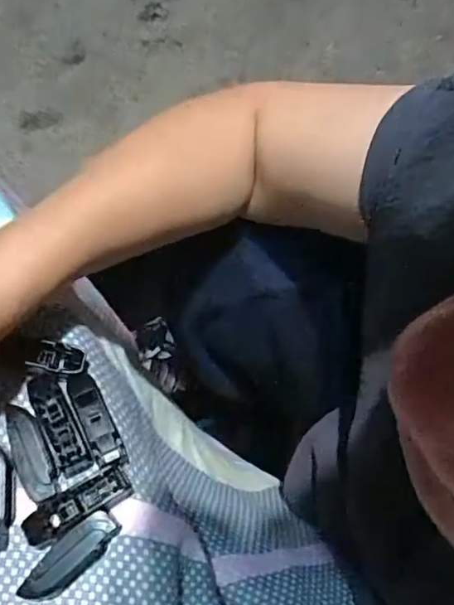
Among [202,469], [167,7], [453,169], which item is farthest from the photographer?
[167,7]

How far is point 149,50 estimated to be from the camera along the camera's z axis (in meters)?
1.618

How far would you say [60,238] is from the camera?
28.7 cm

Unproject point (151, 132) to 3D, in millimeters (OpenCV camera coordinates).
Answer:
(-45, -100, 337)

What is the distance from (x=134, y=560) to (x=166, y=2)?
1622mm

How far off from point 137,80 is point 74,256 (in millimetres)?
1296

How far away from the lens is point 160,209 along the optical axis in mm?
328

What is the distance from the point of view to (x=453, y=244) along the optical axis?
0.261 m

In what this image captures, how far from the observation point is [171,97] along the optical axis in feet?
4.855

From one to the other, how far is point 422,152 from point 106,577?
255mm

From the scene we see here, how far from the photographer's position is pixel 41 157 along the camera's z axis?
140.9cm

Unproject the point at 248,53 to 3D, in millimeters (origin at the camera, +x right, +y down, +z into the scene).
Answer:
(55, -654, 1524)

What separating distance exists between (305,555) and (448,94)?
0.300 m

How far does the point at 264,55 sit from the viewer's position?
1.520 metres

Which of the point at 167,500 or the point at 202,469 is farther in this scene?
the point at 202,469

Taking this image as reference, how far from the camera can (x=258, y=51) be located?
1518mm

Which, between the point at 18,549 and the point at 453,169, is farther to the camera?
the point at 18,549

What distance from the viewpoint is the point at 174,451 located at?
1.422 feet

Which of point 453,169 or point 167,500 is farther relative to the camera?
point 167,500

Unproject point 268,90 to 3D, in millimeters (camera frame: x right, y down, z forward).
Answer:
(24, -126, 343)

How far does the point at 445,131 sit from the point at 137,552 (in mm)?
249

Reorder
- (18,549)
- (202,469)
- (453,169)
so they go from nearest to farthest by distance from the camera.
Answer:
(453,169)
(18,549)
(202,469)

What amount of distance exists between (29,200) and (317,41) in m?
0.865
